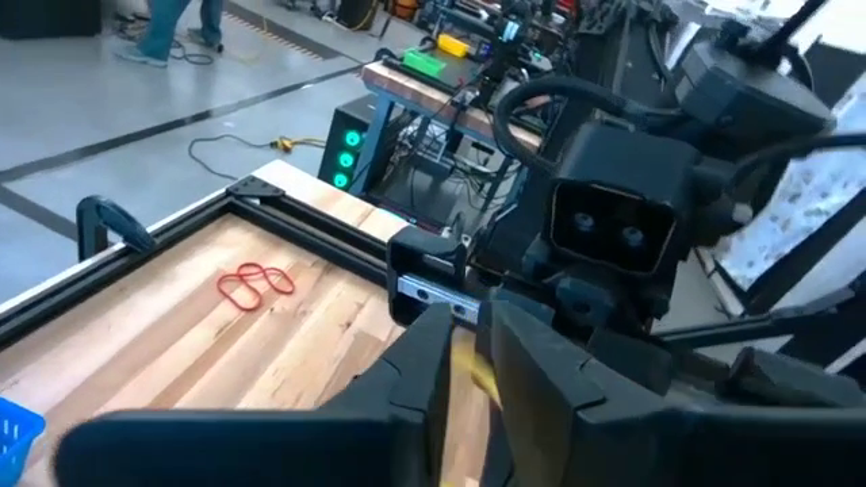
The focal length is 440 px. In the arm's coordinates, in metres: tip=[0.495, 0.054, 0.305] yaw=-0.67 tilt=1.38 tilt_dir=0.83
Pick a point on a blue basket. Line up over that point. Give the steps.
Blue basket: at (22, 424)
Where the gripper would land: below the image
Offset right in the image ≈ -0.203 m
Offset up in the image ≈ 0.095 m
Image right, in the arm's axes = (cos(yaw), sin(yaw)) = (cos(-0.67), sin(-0.67)) = (0.784, -0.621)
Image up, in the arm's axes = (-sin(yaw), cos(yaw)) = (0.621, 0.784)
Move = offset right · image right + offset up · image up = -0.203 · (0.784, -0.621) + 0.095 · (0.621, 0.784) = (-0.100, 0.201) m
New position = tip + move = (0.495, 0.054) + (-0.100, 0.201) = (0.395, 0.255) m
Distance to move = √((-0.100)² + 0.201²) = 0.225 m
Lined up before the move (within 0.02 m)? 0.225 ≥ 0.02, so no
